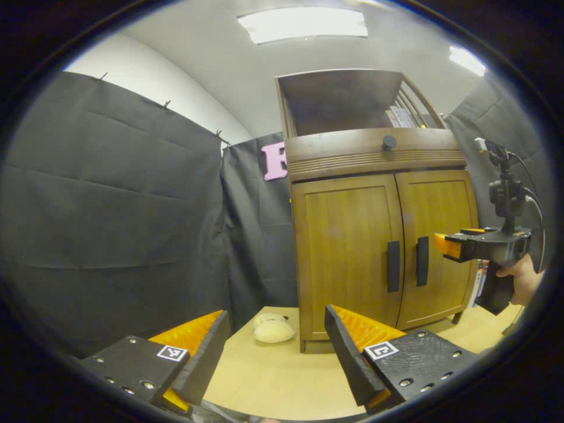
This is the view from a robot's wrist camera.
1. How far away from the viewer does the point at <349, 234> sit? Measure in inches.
12.7 in
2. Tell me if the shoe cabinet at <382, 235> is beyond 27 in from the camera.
nope
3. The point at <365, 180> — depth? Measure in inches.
12.9 in
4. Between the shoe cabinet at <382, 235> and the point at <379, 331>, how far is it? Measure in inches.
10.1 in
